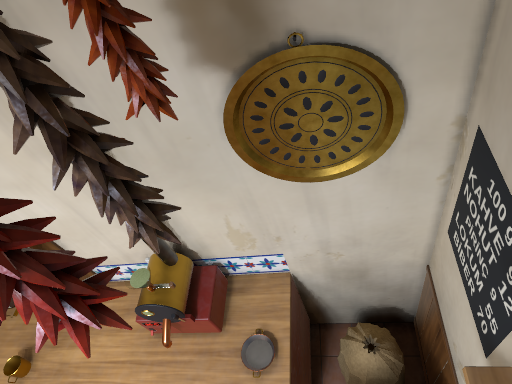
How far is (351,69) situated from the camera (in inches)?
38.03

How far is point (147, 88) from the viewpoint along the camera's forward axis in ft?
2.392

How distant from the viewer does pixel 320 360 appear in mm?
2457

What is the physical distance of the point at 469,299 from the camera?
1224mm

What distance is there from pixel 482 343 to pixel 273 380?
2.979 feet

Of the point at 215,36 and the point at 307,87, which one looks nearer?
the point at 215,36

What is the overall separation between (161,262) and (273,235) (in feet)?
1.784

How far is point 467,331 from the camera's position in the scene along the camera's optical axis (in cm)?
128.9

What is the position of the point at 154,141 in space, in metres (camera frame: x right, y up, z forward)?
(-0.347, 0.173, 1.239)

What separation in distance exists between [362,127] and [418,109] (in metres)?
0.164

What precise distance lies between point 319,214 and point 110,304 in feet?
4.593

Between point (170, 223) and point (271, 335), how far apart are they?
746mm

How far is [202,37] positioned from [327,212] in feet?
2.853

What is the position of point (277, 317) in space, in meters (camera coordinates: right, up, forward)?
(0.109, -0.636, 1.837)

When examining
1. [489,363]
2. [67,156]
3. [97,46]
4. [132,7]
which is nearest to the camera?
[67,156]

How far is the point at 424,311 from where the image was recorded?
204.4 cm

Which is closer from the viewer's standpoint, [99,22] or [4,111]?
[99,22]

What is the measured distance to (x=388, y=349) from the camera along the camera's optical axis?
6.255 feet

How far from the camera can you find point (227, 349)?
5.912 ft

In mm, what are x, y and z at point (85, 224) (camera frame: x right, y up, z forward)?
(-804, -153, 1708)

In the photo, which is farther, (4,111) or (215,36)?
(4,111)

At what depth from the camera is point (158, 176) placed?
1.388 meters

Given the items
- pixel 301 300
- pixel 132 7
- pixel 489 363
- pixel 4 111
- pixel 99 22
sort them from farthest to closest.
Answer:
pixel 301 300 → pixel 4 111 → pixel 489 363 → pixel 132 7 → pixel 99 22
